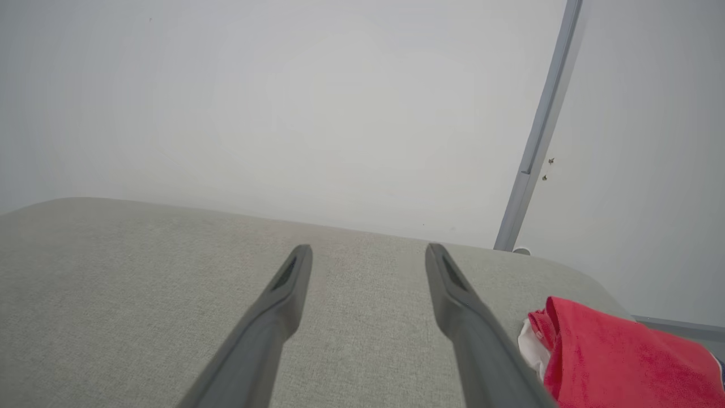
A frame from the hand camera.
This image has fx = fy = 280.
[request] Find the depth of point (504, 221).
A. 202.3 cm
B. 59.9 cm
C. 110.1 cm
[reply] B
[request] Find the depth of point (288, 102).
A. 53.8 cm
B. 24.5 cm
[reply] A
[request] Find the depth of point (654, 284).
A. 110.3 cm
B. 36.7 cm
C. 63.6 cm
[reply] C
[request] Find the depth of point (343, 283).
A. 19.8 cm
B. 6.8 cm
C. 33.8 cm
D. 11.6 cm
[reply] C
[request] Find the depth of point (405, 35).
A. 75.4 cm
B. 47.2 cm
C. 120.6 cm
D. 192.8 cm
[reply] B
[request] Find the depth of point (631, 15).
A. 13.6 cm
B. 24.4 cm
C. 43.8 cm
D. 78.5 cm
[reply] C
